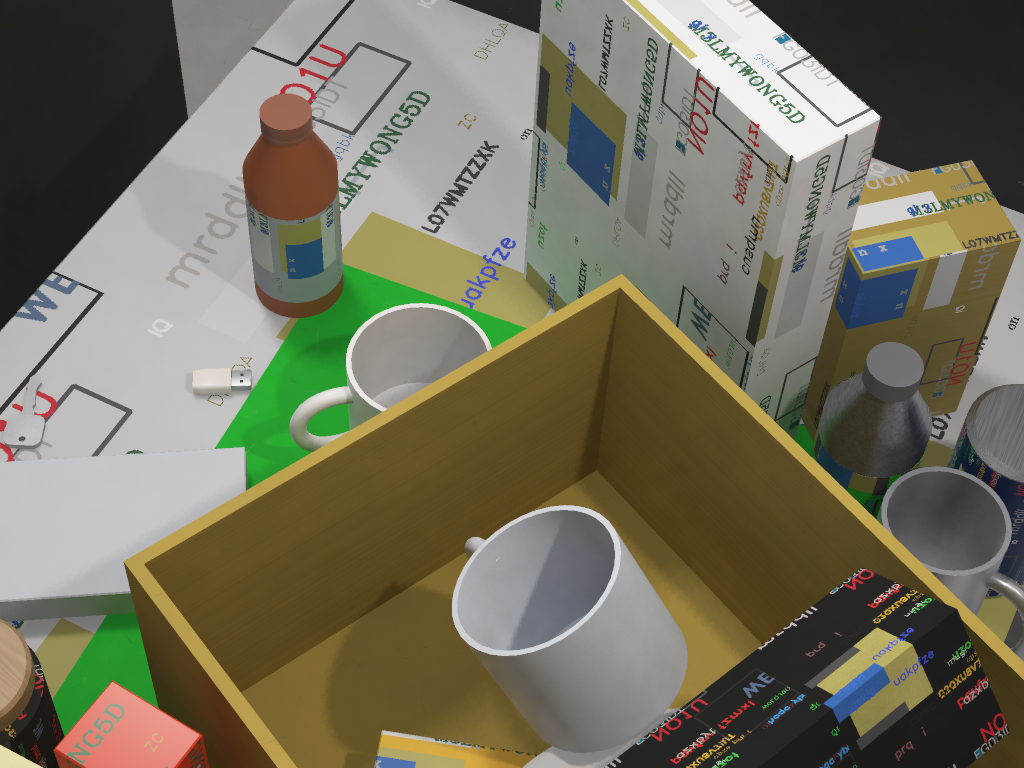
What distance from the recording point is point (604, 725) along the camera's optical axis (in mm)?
902

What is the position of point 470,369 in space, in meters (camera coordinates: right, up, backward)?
(-0.021, 0.007, -0.938)

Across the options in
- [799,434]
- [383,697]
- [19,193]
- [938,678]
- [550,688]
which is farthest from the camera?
[19,193]

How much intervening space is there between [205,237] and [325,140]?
0.116 meters

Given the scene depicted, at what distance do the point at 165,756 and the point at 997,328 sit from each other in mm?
644

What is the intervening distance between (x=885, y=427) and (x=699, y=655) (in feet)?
0.544

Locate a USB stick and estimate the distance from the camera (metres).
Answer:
(221,381), 1.131 metres

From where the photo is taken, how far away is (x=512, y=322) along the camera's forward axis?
1.179 m

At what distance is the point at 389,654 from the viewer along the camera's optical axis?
40.43 inches

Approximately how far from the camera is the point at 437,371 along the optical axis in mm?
1130

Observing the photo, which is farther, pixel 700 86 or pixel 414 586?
pixel 414 586

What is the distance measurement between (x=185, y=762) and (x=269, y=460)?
1.133 ft

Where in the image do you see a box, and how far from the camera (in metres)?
(917, 282), 1.024 metres

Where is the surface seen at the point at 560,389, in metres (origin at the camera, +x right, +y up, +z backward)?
(0.026, -0.003, -1.009)

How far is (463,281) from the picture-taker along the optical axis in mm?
1198

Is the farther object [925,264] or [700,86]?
[925,264]

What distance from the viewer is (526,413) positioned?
100.3cm

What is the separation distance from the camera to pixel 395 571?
102.9cm

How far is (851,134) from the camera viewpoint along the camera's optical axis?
2.935 feet
